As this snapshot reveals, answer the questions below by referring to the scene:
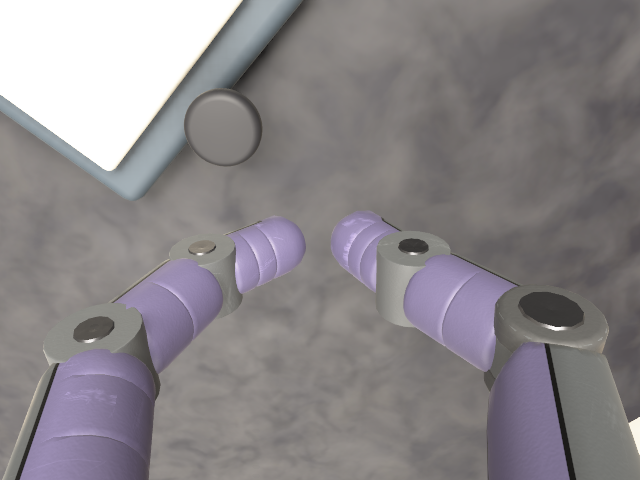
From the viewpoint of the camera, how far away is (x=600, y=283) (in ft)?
1.059

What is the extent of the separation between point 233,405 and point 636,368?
0.311 m

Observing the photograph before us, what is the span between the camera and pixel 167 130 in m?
0.246

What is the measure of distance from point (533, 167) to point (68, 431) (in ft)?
0.909

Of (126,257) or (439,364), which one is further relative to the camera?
(439,364)

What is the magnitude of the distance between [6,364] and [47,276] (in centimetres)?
9.3

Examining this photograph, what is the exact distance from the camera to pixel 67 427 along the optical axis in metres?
0.069

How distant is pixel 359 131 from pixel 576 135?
12.4 cm

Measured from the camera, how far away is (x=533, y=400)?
2.79 inches

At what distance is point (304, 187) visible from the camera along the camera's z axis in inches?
11.26

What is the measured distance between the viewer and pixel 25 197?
0.941 feet

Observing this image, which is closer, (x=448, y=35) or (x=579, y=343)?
(x=579, y=343)

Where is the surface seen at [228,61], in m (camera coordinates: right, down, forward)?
(-0.044, -0.086, 0.230)

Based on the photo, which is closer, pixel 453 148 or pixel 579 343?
pixel 579 343

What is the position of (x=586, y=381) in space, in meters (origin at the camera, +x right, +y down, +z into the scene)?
(0.041, 0.022, 0.072)

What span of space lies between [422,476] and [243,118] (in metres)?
0.358

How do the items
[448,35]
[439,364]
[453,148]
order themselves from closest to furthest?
[448,35] < [453,148] < [439,364]

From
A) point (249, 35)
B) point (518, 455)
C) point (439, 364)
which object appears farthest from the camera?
point (439, 364)

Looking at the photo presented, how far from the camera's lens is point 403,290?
4.29 inches

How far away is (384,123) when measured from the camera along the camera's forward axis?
0.878ft

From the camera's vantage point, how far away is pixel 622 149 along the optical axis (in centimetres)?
27.7

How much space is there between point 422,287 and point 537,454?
0.044 m

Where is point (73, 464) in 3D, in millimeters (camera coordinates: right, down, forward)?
(-33, 30, 64)
